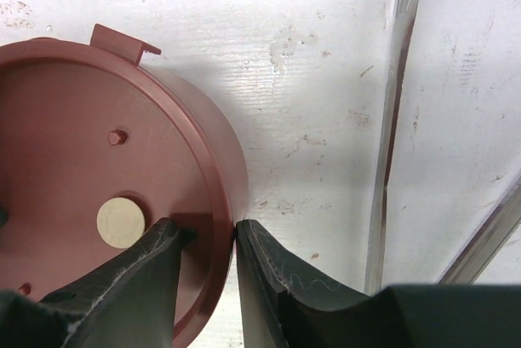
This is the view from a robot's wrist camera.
**With 1 cm more along my pointing direction, would I still be short of the round maroon steel-lined lunch-box tier near column 62, row 131? (Y/N)**
Y

**How far does the round maroon steel-lined lunch-box tier near column 62, row 131 sit to either side of the jaws? I need it in cm. Count left as positive.**
+5.9

